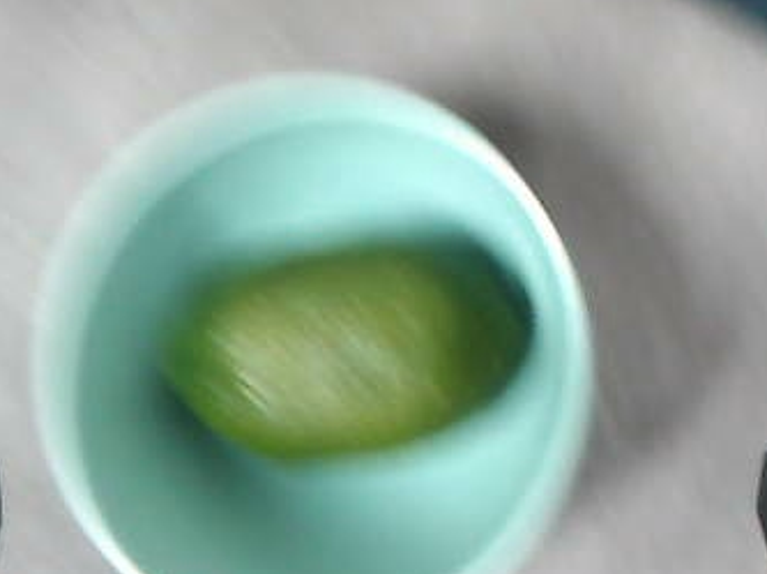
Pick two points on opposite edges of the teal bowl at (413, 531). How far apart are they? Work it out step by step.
True size ~ 12.2 cm
Opposite edges: (88, 535), (535, 199)
Apparent size = sqrt((535 - 88)**2 + (535 - 199)**2) = 559 px
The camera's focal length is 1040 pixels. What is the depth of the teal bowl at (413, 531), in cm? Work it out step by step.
Distance = focal length * true size / apparent size = 1040 * 12.2 / 559 = 22.7 cm
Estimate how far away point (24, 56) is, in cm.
31.7
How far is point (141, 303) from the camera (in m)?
0.255
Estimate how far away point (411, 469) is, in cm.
25.9
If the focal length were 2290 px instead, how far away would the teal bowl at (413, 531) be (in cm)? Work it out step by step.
Distance = focal length * true size / apparent size = 2290 * 12.2 / 559 = 50.0 cm
